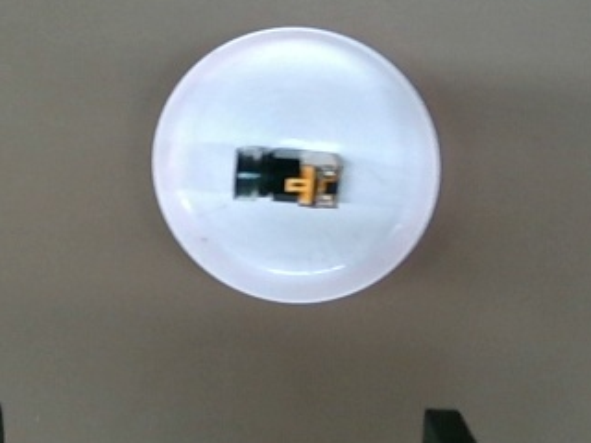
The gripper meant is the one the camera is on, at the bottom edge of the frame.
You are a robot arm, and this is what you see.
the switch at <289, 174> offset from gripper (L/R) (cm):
right: 2.7
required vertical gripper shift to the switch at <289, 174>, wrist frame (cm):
up: 2.2
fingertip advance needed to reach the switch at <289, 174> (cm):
28.7
